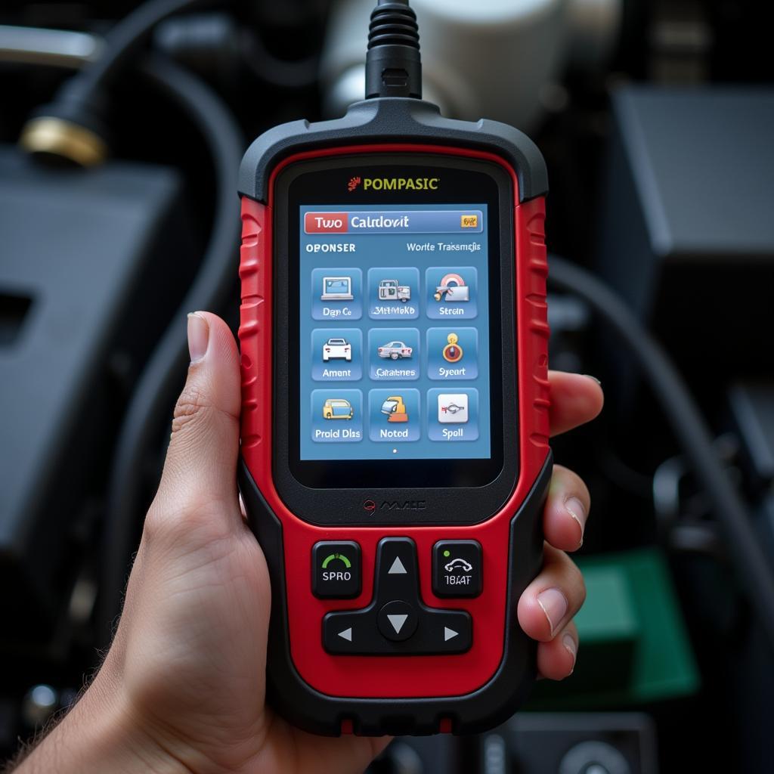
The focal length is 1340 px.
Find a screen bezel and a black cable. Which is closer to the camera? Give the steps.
Screen bezel: pixel (416, 476), depth ≈ 44.2 cm
Black cable: pixel (171, 341), depth ≈ 53.0 cm
Depths: 44.2 < 53.0
Closer to the camera: screen bezel
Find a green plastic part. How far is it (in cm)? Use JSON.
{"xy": [626, 639], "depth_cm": 51.3}
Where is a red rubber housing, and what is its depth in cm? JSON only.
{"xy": [425, 539], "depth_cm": 43.6}
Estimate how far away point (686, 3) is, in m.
0.641
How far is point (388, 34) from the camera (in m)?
0.451
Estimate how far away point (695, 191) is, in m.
0.546
